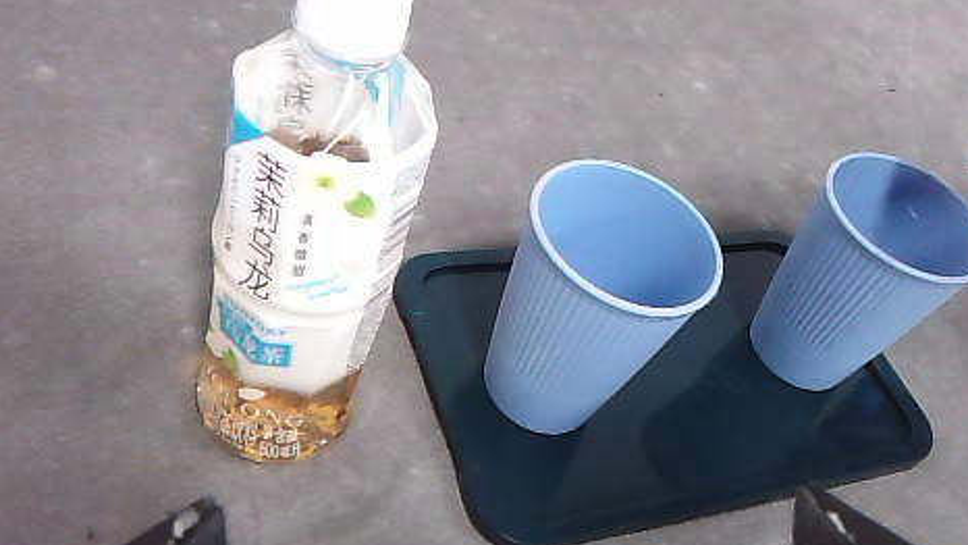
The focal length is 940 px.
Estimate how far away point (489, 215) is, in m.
0.519
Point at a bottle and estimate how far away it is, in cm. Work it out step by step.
Location: (333, 136)
Endpoints: (221, 191), (410, 216)
Size in the image = √((410 - 221)² + (216 - 191)²) = 191 px
True size ≈ 5.8 cm
Depth = focal length × true size / size in the image = 940 × 5.8 / 191 = 28.5 cm
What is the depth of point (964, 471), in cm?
50.4
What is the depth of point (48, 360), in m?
0.382
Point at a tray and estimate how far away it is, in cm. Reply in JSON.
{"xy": [707, 437], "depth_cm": 45.8}
